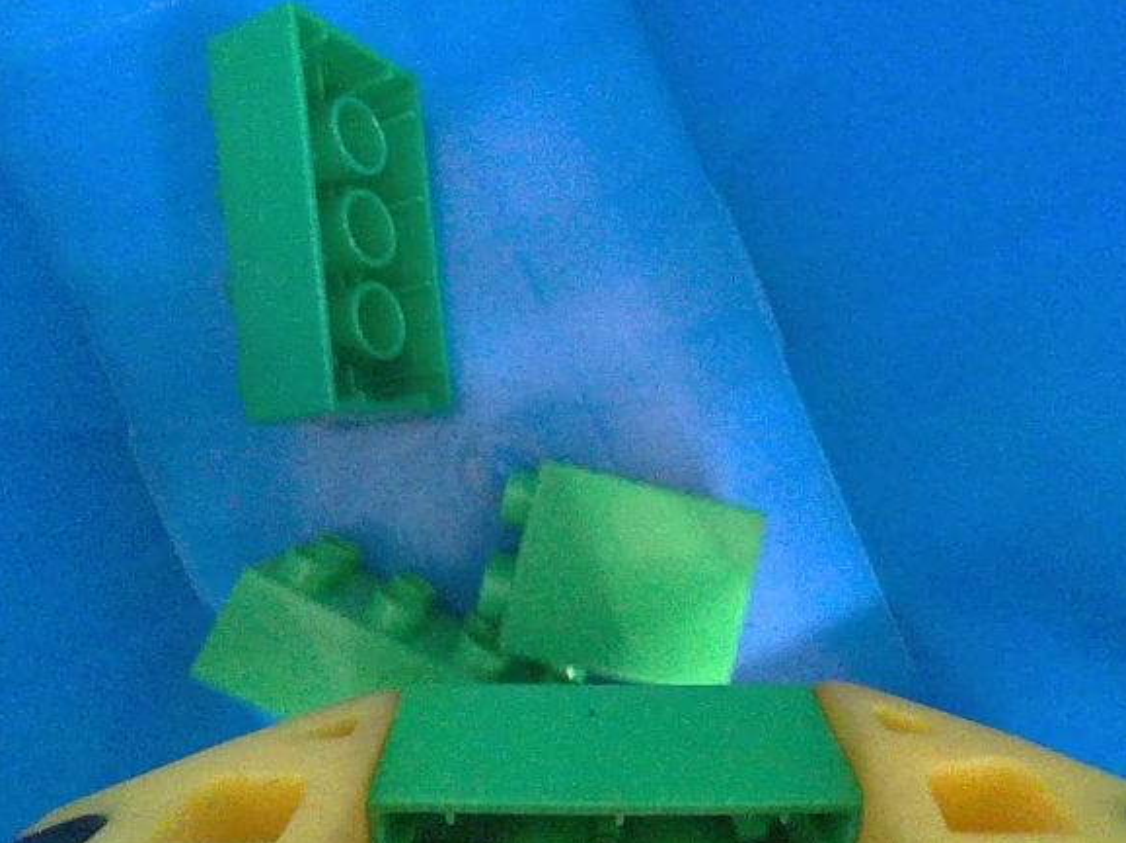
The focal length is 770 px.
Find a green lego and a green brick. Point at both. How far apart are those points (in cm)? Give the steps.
Green lego: at (326, 203), depth ~ 12.9 cm
Green brick: at (624, 585), depth ~ 12.4 cm
Difference across the image ~ 8.1 cm
Depth difference = 12.9 - 12.4 = 0.5 cm
Total distance = sqrt(difference across the image**2 + depth difference**2) = sqrt(8.1**2 + 0.5**2) = 8.1 cm
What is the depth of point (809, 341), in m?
0.142
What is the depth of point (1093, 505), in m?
0.089
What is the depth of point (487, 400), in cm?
15.3
